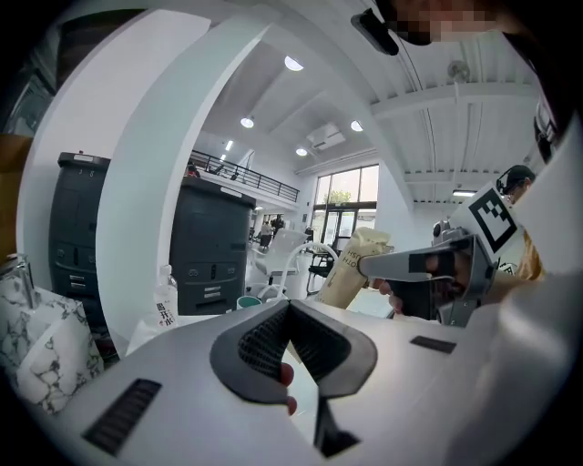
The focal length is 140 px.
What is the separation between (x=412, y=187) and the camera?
277.9 cm

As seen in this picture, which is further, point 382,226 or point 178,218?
point 382,226

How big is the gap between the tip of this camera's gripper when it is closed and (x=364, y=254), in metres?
0.11

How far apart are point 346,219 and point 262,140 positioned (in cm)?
516.6

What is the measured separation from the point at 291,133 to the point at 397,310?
6.50m

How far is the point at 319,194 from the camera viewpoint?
682.1 centimetres

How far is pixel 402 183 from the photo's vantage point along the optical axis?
241.8cm

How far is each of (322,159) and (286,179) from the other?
6.729ft

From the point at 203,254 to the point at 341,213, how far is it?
596.1 cm

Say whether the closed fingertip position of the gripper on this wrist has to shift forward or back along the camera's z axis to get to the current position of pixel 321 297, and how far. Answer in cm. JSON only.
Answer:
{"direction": "forward", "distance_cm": 7.3}

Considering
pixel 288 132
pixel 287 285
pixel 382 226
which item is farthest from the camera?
pixel 288 132

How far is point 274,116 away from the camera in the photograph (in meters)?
4.21

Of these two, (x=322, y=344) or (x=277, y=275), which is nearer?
(x=322, y=344)

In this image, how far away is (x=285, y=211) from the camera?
721.7cm

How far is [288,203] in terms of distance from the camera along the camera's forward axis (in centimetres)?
709.6

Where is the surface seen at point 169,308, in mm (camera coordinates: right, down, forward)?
(-296, 187, 249)

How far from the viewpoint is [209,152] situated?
4779mm

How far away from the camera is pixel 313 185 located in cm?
684.8

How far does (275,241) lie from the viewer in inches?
56.11

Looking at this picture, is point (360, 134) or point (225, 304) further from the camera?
point (360, 134)

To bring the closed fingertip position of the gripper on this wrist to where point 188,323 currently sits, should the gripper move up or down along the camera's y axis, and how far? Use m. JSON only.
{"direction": "down", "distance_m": 0.227}

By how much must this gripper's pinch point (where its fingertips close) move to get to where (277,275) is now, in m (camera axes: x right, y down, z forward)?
(-0.151, 0.420, 1.394)

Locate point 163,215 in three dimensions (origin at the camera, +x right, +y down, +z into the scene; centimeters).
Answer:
(-36.3, -5.2, 31.1)

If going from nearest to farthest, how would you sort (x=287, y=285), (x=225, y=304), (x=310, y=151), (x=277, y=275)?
(x=225, y=304), (x=277, y=275), (x=287, y=285), (x=310, y=151)

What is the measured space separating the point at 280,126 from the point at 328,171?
3.06 meters

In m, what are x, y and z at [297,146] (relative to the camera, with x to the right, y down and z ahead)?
(0.339, -4.071, 5.760)

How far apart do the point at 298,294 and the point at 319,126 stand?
5.62 metres
